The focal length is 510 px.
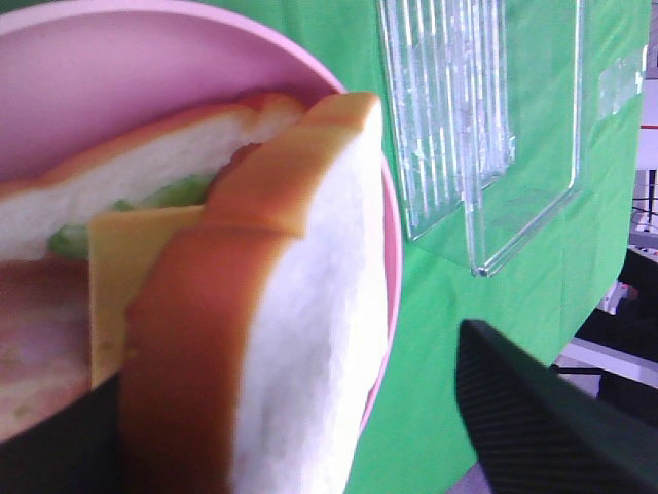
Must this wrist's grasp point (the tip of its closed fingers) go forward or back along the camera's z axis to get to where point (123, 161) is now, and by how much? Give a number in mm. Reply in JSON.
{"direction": "forward", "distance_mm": 18}

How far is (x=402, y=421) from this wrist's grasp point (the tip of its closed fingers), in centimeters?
22.4

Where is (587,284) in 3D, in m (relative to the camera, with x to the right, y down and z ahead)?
(0.279, 0.064, 0.548)

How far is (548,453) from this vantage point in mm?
79

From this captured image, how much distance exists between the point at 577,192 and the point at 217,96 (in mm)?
254

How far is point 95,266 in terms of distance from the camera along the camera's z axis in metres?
0.125

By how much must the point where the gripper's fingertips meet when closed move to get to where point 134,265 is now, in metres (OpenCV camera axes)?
(-0.048, -0.022, 0.006)

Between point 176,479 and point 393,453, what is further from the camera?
point 393,453

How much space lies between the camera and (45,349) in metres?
0.125

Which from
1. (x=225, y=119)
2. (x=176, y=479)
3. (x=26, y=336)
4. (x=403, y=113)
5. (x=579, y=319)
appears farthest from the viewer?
(x=579, y=319)

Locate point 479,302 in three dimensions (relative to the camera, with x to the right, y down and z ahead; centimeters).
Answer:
(11.0, 5.6, 36.7)

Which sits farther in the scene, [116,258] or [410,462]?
[410,462]

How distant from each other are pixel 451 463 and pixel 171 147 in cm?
34.1

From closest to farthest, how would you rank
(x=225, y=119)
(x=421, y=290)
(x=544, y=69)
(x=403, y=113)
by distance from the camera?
(x=225, y=119) < (x=403, y=113) < (x=421, y=290) < (x=544, y=69)

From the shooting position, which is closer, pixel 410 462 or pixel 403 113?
pixel 403 113

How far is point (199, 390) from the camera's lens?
7.1 cm

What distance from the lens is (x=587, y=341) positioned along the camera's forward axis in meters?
1.720

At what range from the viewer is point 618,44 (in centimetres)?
47.7

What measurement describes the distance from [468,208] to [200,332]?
0.191 meters

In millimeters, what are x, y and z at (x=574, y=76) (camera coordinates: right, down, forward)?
(148, -88, 306)

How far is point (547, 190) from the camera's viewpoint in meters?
0.324

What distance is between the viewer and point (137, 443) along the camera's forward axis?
0.074 meters

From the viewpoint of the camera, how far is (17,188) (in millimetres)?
123

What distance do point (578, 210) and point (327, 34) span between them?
363 millimetres

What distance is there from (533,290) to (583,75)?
0.197 meters

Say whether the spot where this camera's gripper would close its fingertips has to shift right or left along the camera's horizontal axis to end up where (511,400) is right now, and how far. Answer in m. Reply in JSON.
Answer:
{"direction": "right", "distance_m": 0.033}

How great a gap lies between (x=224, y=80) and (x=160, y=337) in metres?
0.111
